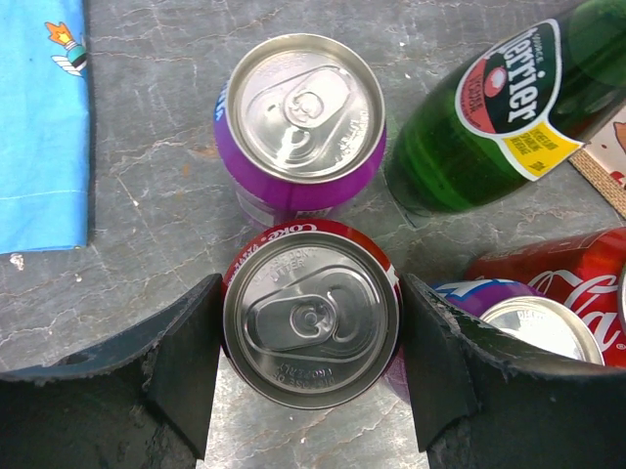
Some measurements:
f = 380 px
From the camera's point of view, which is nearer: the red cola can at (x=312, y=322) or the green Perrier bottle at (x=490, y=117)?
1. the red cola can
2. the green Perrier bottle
1
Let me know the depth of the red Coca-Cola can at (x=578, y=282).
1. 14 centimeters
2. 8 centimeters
1
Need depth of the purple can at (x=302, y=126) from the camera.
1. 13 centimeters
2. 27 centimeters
1
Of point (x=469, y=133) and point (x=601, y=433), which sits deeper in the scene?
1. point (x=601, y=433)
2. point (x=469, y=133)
2
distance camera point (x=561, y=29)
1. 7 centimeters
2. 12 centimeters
2
